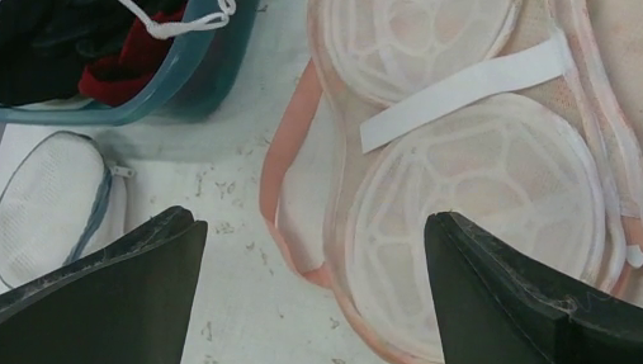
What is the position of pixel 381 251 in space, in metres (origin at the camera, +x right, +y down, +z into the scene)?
(0.036, 0.042, 0.338)

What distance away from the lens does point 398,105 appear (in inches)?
13.82

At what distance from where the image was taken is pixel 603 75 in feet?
0.906

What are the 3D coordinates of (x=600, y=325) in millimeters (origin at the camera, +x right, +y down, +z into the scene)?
(35, 18, 71)

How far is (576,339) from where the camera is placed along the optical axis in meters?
0.065

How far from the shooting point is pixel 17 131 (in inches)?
28.05

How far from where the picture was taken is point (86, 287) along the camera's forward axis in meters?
0.089

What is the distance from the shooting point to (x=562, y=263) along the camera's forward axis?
26.6cm

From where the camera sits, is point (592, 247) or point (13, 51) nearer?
point (592, 247)

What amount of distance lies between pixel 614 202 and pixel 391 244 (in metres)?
0.127

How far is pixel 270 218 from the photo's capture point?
1.315 feet

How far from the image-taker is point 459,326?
118mm

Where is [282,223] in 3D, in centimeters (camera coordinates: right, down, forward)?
(-2.9, 3.0, 40.3)

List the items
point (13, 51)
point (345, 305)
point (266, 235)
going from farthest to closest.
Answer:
1. point (13, 51)
2. point (266, 235)
3. point (345, 305)

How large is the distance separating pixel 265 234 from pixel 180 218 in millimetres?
280

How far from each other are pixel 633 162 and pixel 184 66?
0.291 m

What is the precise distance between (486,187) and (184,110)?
0.262 metres

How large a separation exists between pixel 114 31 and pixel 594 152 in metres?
0.367

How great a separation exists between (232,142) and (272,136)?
0.043 metres

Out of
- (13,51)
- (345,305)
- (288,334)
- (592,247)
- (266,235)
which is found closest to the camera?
(592,247)

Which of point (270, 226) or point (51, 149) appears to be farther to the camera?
point (51, 149)

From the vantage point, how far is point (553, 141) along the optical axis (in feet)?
0.928
